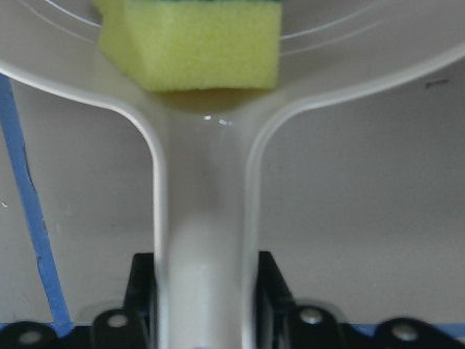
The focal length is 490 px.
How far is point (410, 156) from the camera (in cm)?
22.5
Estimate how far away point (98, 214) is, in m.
0.256
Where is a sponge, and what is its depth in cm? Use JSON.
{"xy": [184, 29], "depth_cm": 14.3}
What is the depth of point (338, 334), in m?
0.103
